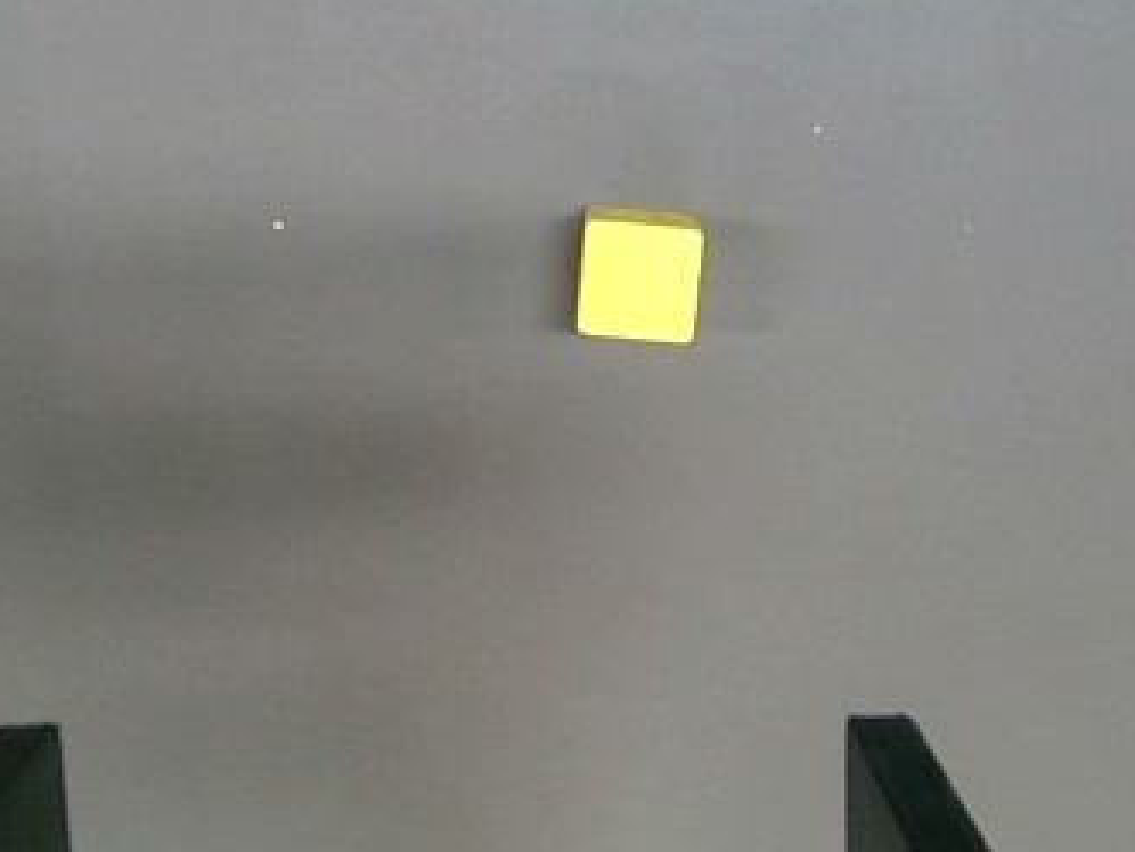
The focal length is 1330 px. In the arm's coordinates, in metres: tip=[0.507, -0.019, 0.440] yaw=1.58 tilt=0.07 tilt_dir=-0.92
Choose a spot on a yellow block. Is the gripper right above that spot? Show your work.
Yellow block: at (641, 258)
Where the gripper would land: (564, 239)
Error right in the image ≈ 0.033 m
Error up in the image ≈ -0.002 m
Image right, in the arm's axes = (cos(yaw), sin(yaw)) = (cos(1.58), sin(1.58)) = (-0.009, 1.000)
Image up, in the arm's axes = (-sin(yaw), cos(yaw)) = (-1.000, -0.009)
Move = error right · image right + error up · image up = 0.033 · (-0.009, 1.000) + (-0.002) · (-1.000, -0.009) = (0.002, 0.033) m
Target = tip + move = (0.507, -0.019) + (0.002, 0.033) = (0.509, 0.014) m
Distance to move = √(0.002² + 0.033²) = 0.033 m
Lined up (within 0.02 m)? 0.033 ≥ 0.02, so no
